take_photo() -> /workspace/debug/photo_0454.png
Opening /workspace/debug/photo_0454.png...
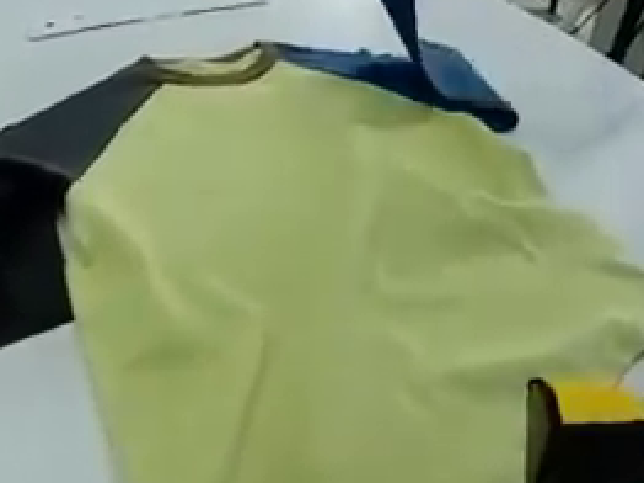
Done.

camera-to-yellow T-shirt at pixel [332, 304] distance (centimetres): 27.9
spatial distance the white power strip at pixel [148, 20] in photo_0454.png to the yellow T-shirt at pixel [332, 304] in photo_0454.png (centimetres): 41.2
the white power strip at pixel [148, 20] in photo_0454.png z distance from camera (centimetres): 51.5
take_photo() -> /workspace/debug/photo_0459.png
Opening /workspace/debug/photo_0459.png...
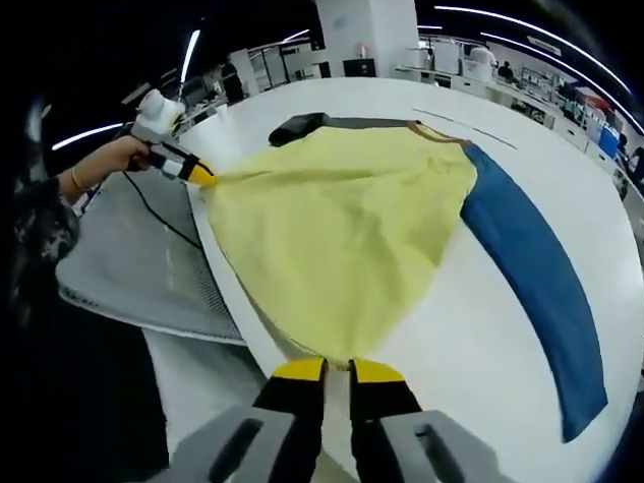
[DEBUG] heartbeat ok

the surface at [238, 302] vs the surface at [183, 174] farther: surface at [183, 174]
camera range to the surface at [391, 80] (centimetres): 90.9
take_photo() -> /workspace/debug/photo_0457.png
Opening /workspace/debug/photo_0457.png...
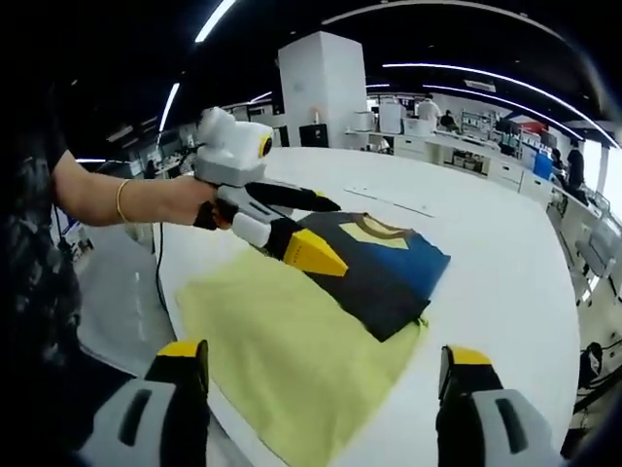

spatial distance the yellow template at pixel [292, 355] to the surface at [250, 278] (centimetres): 16.3
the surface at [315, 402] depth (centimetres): 17.5
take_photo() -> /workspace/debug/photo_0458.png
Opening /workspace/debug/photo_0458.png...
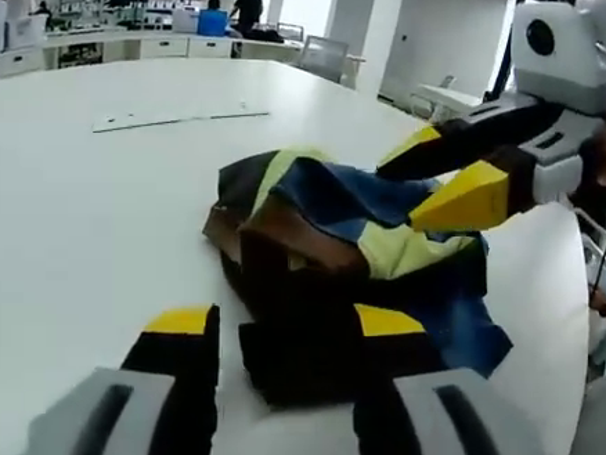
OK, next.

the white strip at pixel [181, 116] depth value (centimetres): 38.2
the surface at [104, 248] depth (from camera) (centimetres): 17.2
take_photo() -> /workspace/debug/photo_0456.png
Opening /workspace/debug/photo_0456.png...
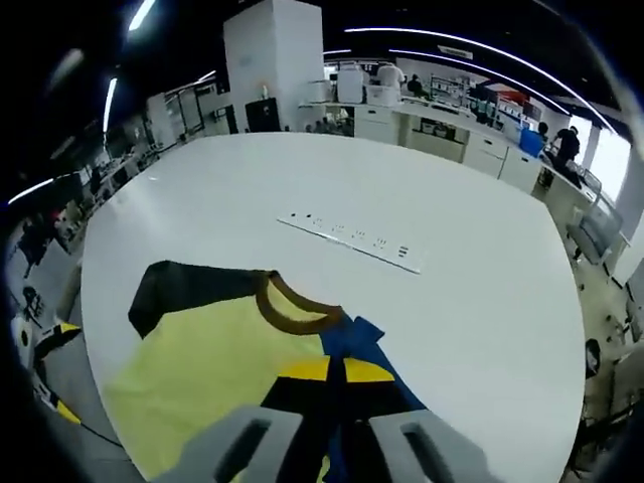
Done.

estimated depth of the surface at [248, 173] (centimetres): 61.8
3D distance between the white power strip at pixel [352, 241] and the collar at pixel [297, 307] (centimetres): 15.9
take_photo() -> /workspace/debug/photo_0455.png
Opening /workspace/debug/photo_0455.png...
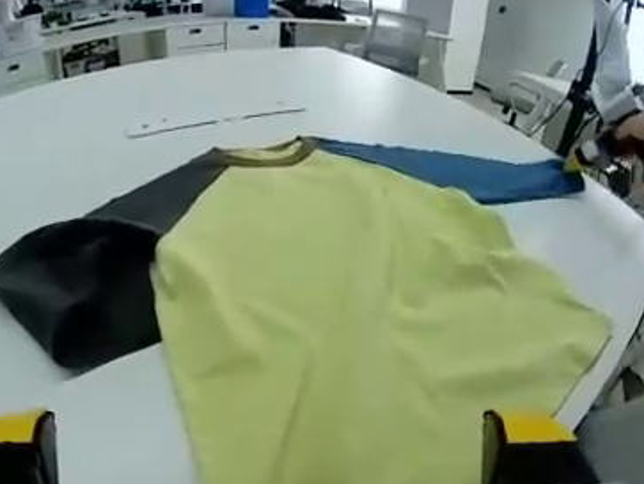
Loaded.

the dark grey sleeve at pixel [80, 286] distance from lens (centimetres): 22.7
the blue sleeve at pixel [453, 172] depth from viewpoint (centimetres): 48.2
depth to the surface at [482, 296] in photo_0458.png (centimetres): 18.0
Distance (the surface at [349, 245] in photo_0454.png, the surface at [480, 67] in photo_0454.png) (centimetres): 35.2
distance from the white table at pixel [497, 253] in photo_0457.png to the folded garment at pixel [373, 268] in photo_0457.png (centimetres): 29.6
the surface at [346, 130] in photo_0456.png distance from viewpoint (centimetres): 208.8
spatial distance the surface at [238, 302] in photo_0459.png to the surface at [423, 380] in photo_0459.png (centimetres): 16.6
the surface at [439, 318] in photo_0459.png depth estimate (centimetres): 13.6
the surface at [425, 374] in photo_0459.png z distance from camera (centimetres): 11.2
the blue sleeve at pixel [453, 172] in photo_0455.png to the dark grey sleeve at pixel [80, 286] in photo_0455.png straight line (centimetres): 45.1
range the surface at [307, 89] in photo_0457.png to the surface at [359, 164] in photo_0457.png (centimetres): 248.6
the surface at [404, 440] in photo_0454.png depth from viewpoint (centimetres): 22.9
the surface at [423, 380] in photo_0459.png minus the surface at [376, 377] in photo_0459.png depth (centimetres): 2.8
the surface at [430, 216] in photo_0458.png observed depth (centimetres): 10.5
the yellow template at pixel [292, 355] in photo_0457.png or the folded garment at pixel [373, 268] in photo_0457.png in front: yellow template
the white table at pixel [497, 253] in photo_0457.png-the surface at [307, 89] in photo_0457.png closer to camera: white table at pixel [497, 253] in photo_0457.png
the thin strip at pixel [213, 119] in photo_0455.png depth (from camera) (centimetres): 54.6
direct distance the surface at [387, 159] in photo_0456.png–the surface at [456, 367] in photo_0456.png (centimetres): 64.4
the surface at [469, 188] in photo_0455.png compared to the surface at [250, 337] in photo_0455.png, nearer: surface at [250, 337] in photo_0455.png
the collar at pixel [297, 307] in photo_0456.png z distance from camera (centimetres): 28.5
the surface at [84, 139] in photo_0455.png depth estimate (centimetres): 47.1
